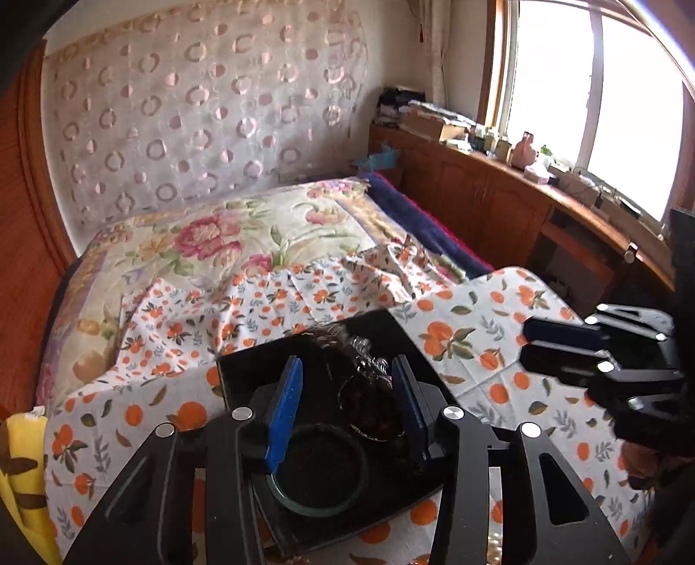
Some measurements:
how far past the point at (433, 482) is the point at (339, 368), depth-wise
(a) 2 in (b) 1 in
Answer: (a)
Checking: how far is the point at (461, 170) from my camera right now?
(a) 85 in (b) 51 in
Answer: (b)
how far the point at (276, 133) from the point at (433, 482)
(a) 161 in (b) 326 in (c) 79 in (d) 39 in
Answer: (c)
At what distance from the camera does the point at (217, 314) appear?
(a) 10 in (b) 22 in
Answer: (b)
